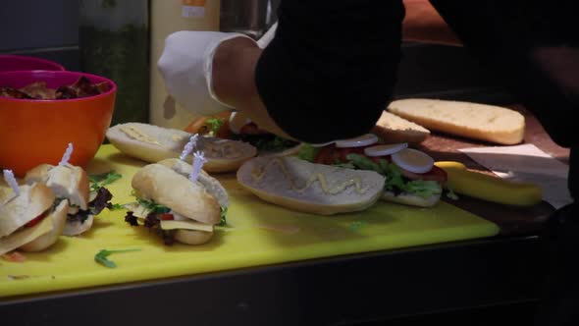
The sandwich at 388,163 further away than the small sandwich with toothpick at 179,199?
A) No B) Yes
B
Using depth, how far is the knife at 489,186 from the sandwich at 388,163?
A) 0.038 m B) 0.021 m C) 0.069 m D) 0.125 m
D
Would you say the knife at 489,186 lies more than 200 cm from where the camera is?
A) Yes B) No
B
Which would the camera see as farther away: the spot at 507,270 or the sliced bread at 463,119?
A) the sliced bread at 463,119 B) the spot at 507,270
A
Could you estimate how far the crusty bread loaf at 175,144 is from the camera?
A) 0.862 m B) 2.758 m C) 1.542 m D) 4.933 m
C
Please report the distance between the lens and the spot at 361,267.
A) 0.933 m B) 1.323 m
B
